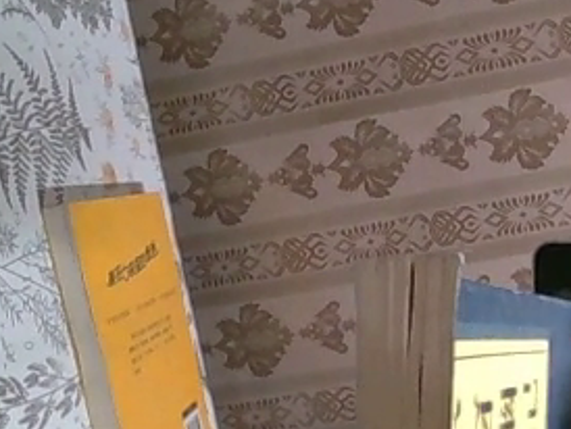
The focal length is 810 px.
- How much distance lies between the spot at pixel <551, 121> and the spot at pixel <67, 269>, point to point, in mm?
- 409 millimetres
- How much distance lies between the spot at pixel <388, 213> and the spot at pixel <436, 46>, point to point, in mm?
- 148 millimetres
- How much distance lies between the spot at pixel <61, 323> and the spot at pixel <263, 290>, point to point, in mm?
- 278 millimetres
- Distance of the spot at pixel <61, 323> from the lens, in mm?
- 485 millimetres
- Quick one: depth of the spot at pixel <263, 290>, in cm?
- 74.1 centimetres
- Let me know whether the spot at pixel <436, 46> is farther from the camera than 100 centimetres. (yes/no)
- No
